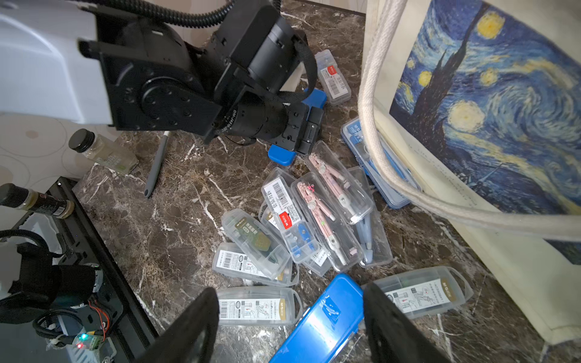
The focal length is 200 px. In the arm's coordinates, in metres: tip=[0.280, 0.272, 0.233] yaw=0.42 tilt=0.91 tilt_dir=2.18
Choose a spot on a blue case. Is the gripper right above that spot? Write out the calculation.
Blue case: pixel (319, 337)
Where the gripper would land: (326, 284)
Offset right in the picture ≈ -0.010 m
Offset up in the picture ≈ -0.054 m
Picture right, in the arm's axes = (cos(yaw), sin(yaw)) = (cos(0.42), sin(0.42)) = (0.913, 0.408)
Picture up, in the arm's axes = (-sin(yaw), cos(yaw)) = (-0.408, 0.913)
Move = offset right × picture right + offset up × picture up = -0.010 × (0.913, 0.408) + (-0.054) × (-0.408, 0.913) = (0.013, -0.053) m
Goal = tip + move = (0.280, 0.272) + (0.013, -0.053) = (0.293, 0.219) m
Length of the move = √(0.013² + (-0.053)²) = 0.055 m
Lined up (within 0.02 m)? 0.055 ≥ 0.02, so no
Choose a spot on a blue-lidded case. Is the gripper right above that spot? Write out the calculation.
Blue-lidded case: pixel (352, 132)
Where the gripper would land: (326, 284)
Offset right in the picture ≈ 0.060 m
Offset up in the picture ≈ 0.222 m
Picture right, in the arm's axes = (cos(yaw), sin(yaw)) = (cos(0.42), sin(0.42)) = (0.913, 0.408)
Picture up, in the arm's axes = (-sin(yaw), cos(yaw)) = (-0.408, 0.913)
Move = offset right × picture right + offset up × picture up = 0.060 × (0.913, 0.408) + 0.222 × (-0.408, 0.913) = (-0.036, 0.227) m
Goal = tip + move = (0.280, 0.272) + (-0.036, 0.227) = (0.244, 0.499) m
Length of the move = √((-0.036)² + 0.227²) = 0.230 m
Lined up (within 0.02 m)? 0.230 ≥ 0.02, so no
